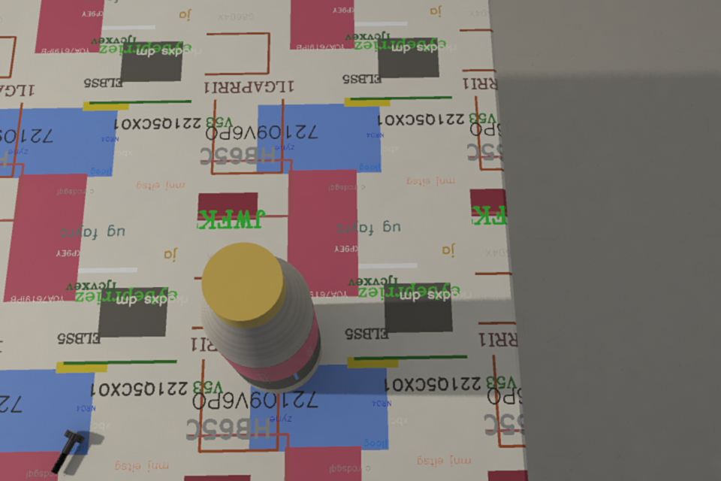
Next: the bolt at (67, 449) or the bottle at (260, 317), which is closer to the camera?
bottle
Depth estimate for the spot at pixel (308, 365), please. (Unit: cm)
38.7
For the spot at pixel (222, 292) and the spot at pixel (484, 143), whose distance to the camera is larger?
spot at pixel (484, 143)
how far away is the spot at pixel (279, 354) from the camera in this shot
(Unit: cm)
32.8
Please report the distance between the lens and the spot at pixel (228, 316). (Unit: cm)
29.3
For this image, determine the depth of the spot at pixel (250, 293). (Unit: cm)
29.5
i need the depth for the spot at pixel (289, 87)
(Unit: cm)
47.1
